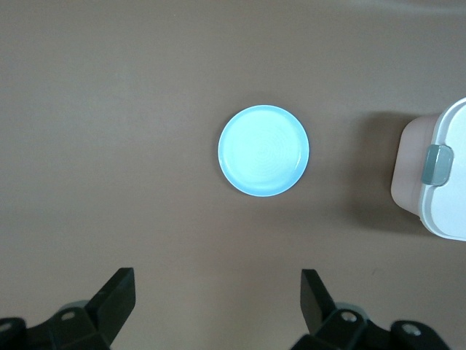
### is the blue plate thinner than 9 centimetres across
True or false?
False.

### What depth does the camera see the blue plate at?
About 59.3 centimetres.

